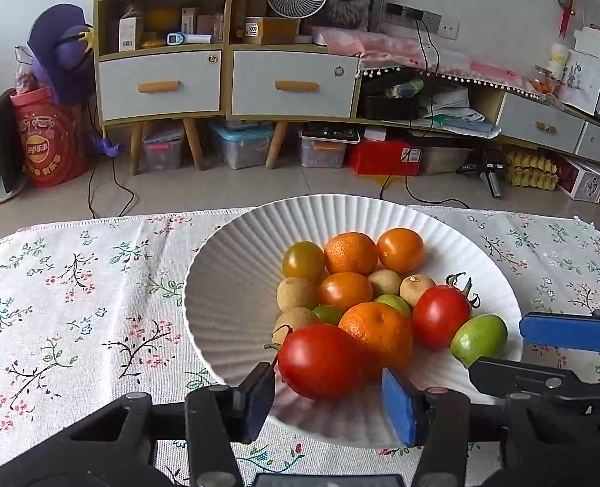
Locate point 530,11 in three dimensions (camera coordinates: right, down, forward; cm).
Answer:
(92.7, -102.0, 112.8)

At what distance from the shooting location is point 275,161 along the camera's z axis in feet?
3.912

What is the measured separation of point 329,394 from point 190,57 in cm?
101.1

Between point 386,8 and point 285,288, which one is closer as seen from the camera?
point 285,288

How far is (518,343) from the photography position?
18.3 centimetres

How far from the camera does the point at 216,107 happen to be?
102.0 centimetres

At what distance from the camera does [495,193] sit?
1199mm

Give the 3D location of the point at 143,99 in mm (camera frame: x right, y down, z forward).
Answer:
(-450, -423, 958)

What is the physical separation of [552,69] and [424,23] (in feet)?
2.105

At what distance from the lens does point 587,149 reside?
1241 millimetres

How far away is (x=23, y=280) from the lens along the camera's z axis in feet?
0.849

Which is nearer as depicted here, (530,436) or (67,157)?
(530,436)

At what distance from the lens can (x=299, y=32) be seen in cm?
108.7

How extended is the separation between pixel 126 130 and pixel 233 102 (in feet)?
1.164

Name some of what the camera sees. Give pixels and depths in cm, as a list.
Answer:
- plate [239,265]: 24.7 cm
- shelves [163,33]: 94.4 cm

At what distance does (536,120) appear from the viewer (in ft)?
3.764

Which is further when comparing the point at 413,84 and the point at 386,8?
the point at 386,8

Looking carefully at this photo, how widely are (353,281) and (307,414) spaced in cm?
10.0
